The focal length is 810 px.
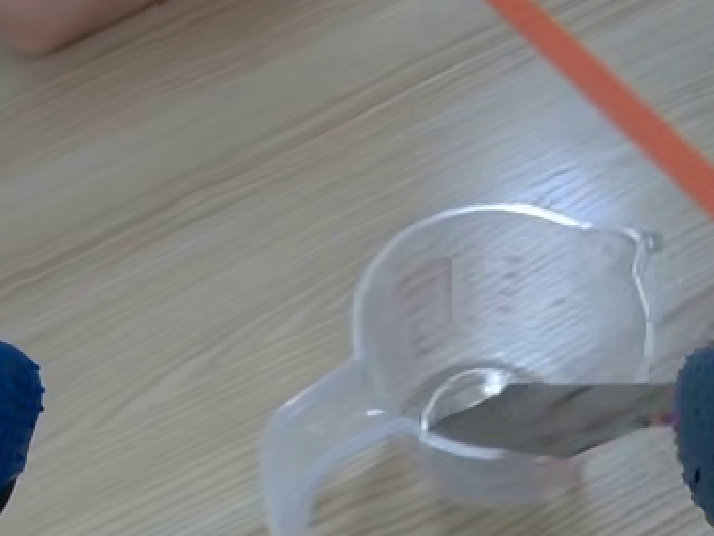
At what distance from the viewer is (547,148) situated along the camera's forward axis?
16.17 inches

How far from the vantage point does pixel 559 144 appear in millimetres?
412

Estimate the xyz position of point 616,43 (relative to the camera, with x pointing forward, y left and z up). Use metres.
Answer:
(0.447, -0.136, 0.117)

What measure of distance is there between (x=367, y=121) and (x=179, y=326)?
150 mm

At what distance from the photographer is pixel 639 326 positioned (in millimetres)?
254

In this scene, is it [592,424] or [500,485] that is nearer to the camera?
[592,424]

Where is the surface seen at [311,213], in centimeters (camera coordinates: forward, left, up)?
(40.3, 2.3, 2.6)

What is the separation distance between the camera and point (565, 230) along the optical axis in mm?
277

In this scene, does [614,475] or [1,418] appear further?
[614,475]

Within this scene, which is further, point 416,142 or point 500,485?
point 416,142

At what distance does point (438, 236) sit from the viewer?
286 mm

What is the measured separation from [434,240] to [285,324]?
108 millimetres

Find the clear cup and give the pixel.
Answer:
(504,346)

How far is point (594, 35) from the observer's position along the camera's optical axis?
0.45 m

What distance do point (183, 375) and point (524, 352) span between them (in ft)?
0.49

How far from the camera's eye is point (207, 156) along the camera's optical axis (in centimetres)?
43.4

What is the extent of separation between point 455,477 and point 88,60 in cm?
33.7

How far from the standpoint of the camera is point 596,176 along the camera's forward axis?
398 mm
